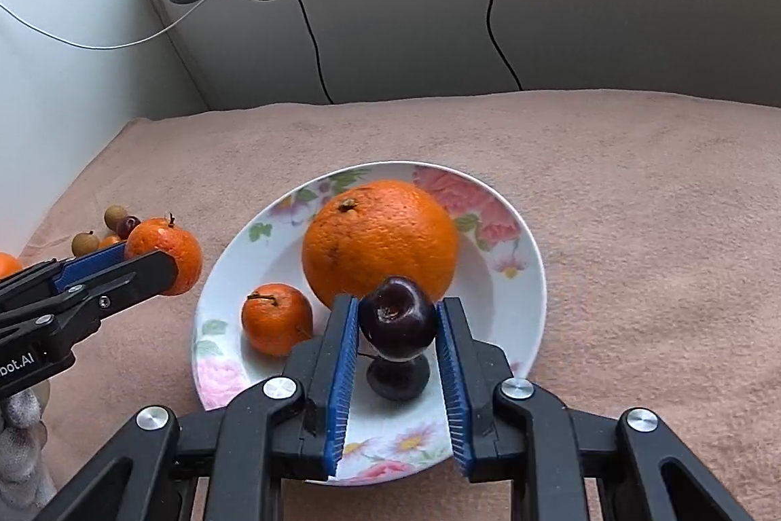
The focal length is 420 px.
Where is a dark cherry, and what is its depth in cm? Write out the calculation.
Position in the image: (398, 320)
Opposite edges: (374, 290), (423, 350)
Apparent size = √((423 - 374)² + (350 - 290)²) = 77 px
Actual size ≈ 2.2 cm
Distance = focal length · actual size / apparent size = 420 · 2.2 / 77 = 12.0 cm
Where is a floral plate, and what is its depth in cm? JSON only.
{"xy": [500, 287], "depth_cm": 18.5}
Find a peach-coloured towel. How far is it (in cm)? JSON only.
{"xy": [730, 287], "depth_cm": 16.1}
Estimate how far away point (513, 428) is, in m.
0.071
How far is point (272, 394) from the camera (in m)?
0.075
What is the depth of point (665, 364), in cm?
15.0
